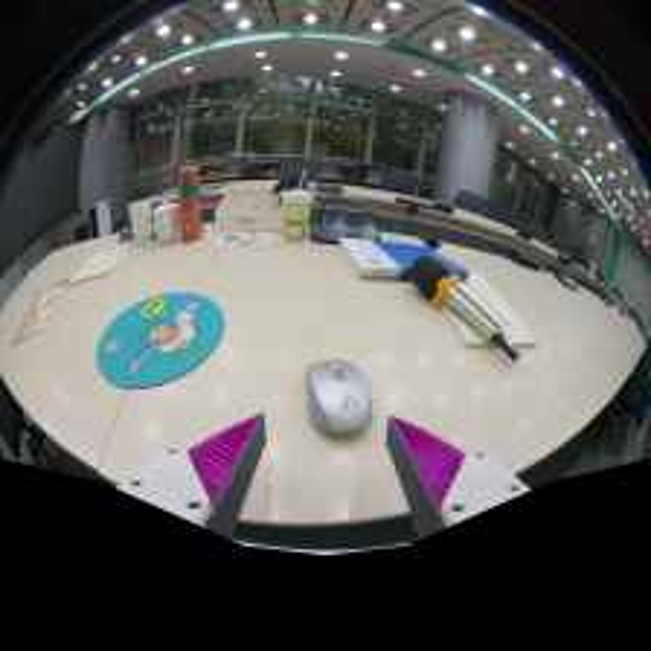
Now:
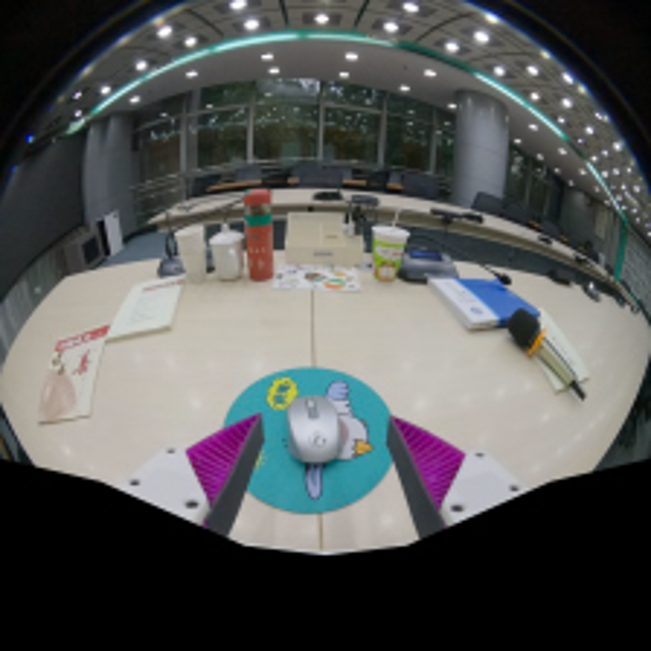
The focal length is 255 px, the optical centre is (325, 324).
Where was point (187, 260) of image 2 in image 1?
[136, 227]
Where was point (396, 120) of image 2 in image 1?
[387, 120]
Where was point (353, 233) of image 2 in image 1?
[277, 204]
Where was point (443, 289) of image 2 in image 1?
[348, 245]
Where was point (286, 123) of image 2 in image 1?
[281, 120]
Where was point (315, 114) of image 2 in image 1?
[307, 112]
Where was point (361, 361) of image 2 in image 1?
[227, 291]
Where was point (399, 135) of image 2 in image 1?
[390, 135]
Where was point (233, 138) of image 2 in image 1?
[229, 132]
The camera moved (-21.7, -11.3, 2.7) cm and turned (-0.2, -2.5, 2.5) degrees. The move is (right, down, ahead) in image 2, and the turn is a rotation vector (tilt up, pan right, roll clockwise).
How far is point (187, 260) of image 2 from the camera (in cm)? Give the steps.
In image 1: (136, 227)
Lens distortion: too large to triangulate
Depth by eye ≈ 56.9 cm
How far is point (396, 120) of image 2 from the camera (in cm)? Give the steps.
In image 1: (387, 120)
Lens distortion: too large to triangulate
Depth by eye ≈ 385.5 cm
